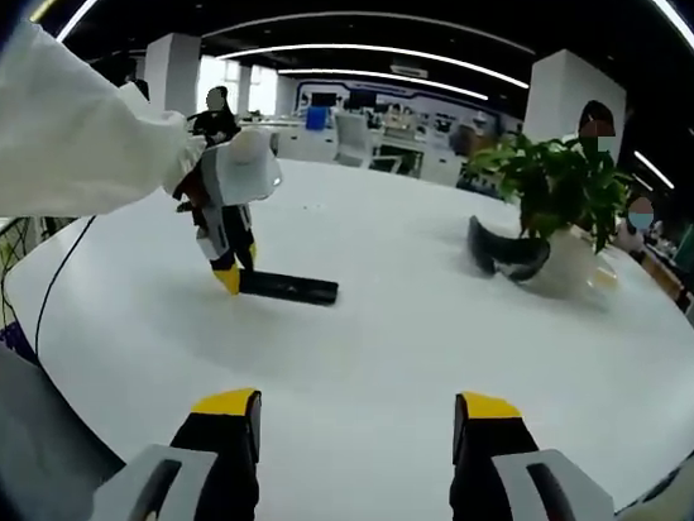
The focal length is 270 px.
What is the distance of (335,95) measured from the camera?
4.43 metres

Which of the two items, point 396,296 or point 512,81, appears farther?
point 512,81

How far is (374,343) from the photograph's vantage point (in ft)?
0.95

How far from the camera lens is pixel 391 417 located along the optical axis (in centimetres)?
21.0

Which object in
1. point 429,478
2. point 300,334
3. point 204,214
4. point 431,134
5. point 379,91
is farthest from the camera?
point 379,91

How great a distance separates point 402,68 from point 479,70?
1.49m

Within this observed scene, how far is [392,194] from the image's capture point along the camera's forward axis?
0.80 m

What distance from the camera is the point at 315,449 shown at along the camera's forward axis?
0.581ft

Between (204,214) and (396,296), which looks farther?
(396,296)

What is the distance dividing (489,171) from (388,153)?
2.08 m

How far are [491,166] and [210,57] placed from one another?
4.95 meters

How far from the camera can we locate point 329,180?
863 millimetres

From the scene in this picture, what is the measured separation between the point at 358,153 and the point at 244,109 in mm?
3830

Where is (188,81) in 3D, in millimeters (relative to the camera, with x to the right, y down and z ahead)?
(-2364, -2663, 2775)

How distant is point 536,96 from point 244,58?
4.93m

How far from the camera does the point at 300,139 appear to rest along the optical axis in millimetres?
2449

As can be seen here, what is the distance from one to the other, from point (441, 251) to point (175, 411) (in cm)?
49.9

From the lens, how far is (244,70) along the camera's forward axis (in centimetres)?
393.2

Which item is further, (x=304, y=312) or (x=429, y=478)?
(x=304, y=312)

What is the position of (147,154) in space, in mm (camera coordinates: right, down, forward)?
(-182, -97, 178)

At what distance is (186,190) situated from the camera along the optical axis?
0.777 ft

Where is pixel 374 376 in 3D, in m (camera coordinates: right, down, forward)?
(0.027, 0.116, 0.250)

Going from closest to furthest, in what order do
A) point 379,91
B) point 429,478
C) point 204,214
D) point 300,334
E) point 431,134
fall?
point 429,478 → point 204,214 → point 300,334 → point 431,134 → point 379,91
